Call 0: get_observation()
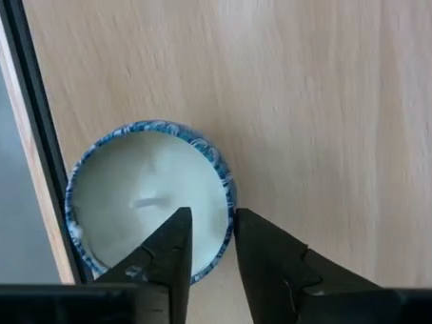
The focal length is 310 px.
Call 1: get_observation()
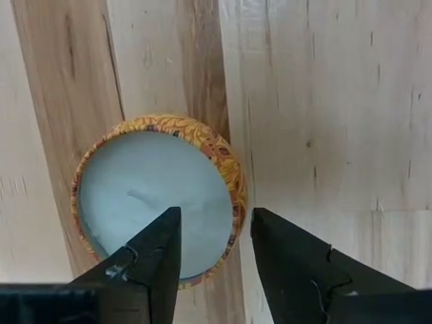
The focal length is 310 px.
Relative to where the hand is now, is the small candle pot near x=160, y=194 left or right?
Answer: left
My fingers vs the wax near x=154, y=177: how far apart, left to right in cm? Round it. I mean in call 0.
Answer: 2 centimeters to the left
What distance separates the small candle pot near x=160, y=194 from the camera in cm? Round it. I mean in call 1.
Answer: 10 centimeters
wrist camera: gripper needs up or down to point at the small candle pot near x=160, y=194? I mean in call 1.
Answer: up
